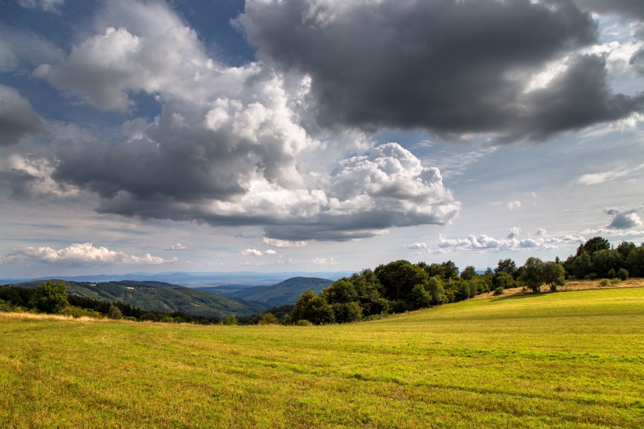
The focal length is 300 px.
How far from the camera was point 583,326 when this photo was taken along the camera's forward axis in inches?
1206

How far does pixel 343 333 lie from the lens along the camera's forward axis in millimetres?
34125

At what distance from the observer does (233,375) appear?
1603cm

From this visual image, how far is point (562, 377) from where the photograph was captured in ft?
50.1

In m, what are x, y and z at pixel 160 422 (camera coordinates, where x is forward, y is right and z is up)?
(10.83, -5.75, -7.43)

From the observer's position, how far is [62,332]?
2641cm

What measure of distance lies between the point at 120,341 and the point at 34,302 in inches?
3069

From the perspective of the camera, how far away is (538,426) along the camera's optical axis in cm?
1047

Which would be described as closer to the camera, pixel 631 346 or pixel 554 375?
pixel 554 375

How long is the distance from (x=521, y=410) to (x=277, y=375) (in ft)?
36.4

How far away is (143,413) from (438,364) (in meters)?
15.5

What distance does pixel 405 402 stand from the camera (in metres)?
12.6

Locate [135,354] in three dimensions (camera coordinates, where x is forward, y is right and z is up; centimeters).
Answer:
(1978, -1213, -914)

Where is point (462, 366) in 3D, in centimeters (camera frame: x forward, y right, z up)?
(1791, 825, -895)

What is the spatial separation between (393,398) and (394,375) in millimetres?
3029

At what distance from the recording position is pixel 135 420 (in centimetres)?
1093

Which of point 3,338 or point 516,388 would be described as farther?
point 3,338

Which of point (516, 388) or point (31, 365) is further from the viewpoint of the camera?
point (31, 365)

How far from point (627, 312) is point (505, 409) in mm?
43627

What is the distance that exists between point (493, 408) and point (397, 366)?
6.51m

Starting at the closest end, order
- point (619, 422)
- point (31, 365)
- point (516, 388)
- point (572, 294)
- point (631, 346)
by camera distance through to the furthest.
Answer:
point (619, 422) < point (516, 388) < point (31, 365) < point (631, 346) < point (572, 294)

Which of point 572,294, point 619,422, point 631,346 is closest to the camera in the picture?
point 619,422

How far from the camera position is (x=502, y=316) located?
158 feet
